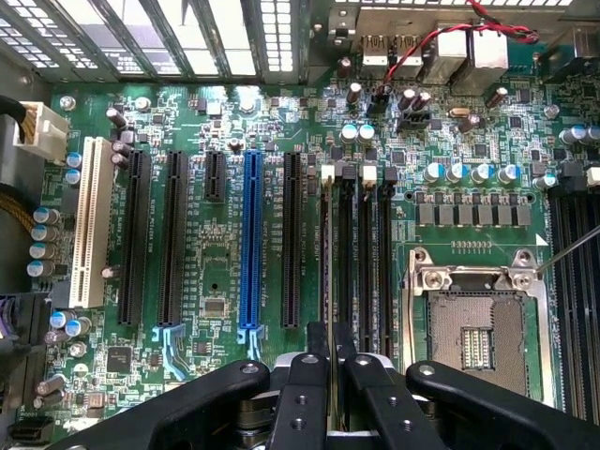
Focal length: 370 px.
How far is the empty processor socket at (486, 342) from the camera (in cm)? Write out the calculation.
True span ≈ 4.8 cm
Opposite edges: (430, 342), (523, 342)
Span in pixels = 523 − 430 = 93 px
Depth = focal length × true span / span in pixels = 370 × 4.8 / 93 = 19.1 cm
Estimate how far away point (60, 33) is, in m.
0.166
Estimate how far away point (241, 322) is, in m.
0.180
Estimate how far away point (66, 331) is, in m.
0.181
